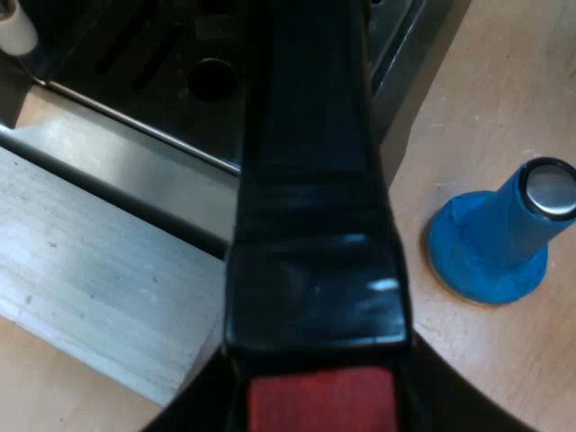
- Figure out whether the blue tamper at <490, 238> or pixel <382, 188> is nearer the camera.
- Pixel <382, 188>.
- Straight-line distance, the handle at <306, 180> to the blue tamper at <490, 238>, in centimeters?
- ~14.7 cm.
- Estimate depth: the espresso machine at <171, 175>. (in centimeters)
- ~20.0 cm.
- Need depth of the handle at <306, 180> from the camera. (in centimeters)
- ~9.0 cm.
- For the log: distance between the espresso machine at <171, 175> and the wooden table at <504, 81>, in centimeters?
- ~18.4 cm.
